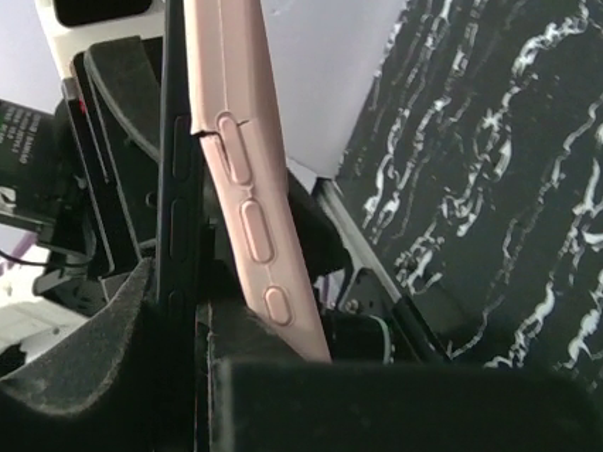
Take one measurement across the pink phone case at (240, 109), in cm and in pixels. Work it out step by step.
Actual span ≈ 1.5 cm
Edge pixels: (192, 118), (276, 104)
Span in pixels = √((276 − 192)² + (118 − 104)²) = 85 px
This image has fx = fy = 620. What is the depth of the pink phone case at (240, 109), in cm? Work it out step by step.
Distance from the camera = focal length × actual span ÷ span in pixels = 620 × 1.5 ÷ 85 = 10.9 cm
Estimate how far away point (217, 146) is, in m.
0.107
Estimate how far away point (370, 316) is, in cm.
55.0
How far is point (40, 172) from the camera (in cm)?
29.2
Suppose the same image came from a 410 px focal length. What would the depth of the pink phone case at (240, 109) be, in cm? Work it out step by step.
Distance from the camera = focal length × actual span ÷ span in pixels = 410 × 1.5 ÷ 85 = 7.2 cm
